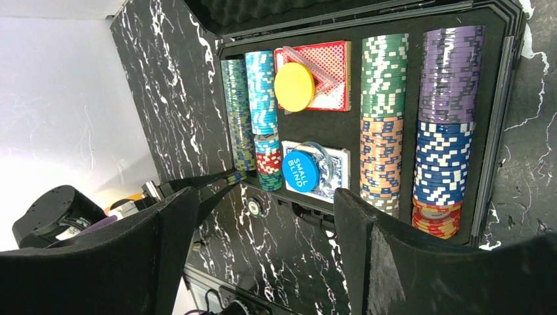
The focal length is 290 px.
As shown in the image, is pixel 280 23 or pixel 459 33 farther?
pixel 280 23

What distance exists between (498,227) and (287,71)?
0.841 feet

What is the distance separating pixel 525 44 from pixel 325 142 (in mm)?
185

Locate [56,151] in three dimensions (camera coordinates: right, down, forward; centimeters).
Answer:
(-54.4, -2.2, 68.7)

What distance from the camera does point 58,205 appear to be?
29.1 centimetres

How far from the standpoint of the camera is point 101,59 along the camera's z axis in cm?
75.7

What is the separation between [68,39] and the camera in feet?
2.33

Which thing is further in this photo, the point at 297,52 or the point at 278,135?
the point at 278,135

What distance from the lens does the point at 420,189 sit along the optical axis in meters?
0.25

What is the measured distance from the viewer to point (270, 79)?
0.34 metres

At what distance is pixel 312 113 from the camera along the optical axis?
0.32 meters

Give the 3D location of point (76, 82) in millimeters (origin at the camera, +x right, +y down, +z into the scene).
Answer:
(-517, -199, 719)

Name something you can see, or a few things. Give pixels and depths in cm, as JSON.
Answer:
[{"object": "red deck", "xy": [332, 65], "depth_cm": 27.4}, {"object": "yellow disc", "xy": [294, 86], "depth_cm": 29.2}, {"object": "blue deck", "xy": [332, 172], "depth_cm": 31.2}]

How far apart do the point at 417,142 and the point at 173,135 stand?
1.873 feet

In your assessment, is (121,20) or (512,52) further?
(121,20)

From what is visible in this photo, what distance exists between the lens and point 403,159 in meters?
0.26

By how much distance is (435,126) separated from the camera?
219 millimetres

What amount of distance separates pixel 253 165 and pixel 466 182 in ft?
0.86
